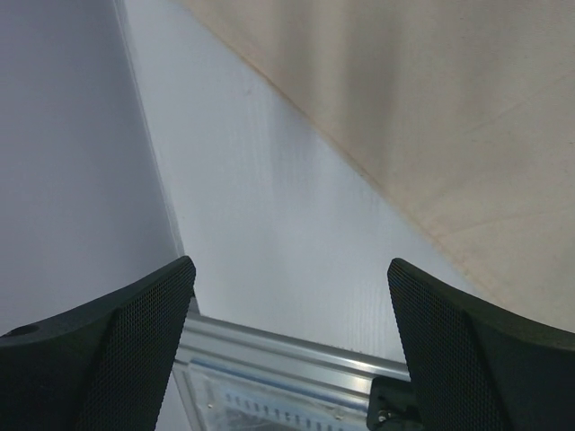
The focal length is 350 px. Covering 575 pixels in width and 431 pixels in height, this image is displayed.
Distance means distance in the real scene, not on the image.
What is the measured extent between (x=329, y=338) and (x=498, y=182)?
0.573 feet

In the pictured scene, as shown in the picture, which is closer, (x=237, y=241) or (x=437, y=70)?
(x=437, y=70)

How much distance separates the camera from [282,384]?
331mm

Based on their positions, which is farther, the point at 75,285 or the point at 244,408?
the point at 244,408

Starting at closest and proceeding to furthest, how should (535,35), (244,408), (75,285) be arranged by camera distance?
(535,35) < (75,285) < (244,408)

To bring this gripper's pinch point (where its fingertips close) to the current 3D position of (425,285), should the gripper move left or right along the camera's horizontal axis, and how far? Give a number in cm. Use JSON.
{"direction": "right", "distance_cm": 4.2}

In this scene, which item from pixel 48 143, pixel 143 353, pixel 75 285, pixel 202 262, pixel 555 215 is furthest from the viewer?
pixel 202 262

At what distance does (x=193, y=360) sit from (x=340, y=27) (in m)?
0.335

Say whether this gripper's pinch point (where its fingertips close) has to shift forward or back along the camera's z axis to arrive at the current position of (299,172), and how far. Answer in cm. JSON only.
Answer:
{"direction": "forward", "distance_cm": 6.5}

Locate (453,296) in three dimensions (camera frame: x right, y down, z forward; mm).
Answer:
(45, 22, 99)

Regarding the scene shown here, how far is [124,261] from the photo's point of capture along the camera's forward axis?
0.952ft

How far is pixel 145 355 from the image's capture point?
100 millimetres

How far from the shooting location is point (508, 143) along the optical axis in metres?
0.167

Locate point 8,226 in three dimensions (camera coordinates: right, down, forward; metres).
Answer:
(-0.163, 0.005, 0.198)

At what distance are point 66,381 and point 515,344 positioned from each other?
85 millimetres

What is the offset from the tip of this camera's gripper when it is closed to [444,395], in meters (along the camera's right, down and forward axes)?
(0.042, 0.028, -0.054)

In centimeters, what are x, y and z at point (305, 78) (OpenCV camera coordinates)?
(0.6, -7.3, 18.1)

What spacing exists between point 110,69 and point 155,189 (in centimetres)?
8.5

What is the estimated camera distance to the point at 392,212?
206mm

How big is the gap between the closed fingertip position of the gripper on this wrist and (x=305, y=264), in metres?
0.102

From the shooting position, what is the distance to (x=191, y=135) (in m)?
0.226

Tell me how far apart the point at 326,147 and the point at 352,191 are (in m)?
0.031

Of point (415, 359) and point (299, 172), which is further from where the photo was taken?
point (299, 172)

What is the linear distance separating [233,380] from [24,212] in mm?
243

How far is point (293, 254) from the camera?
249mm

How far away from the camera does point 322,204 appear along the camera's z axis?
22.0 centimetres

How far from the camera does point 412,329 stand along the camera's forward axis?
0.119 m
